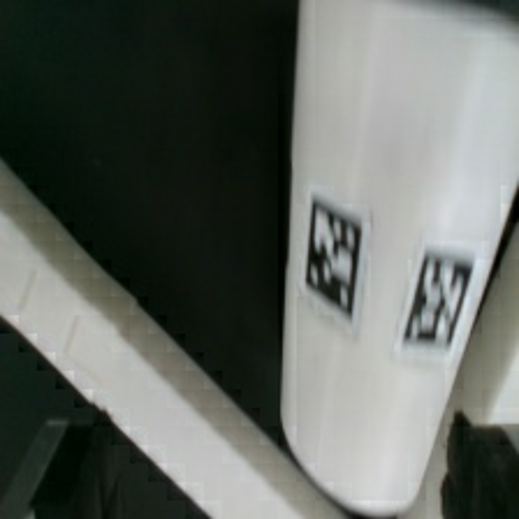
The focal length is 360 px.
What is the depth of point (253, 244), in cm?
18.4
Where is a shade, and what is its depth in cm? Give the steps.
Location: (395, 232)
Edges: (289, 253), (492, 263)
Apparent span = √((492 − 289)² + (263 − 253)²) = 203 px
Actual span ≈ 6.9 cm
Distance = focal length × actual span ÷ apparent span = 360 × 6.9 ÷ 203 = 12.2 cm
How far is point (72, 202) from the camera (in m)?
0.178
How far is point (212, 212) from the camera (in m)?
0.182
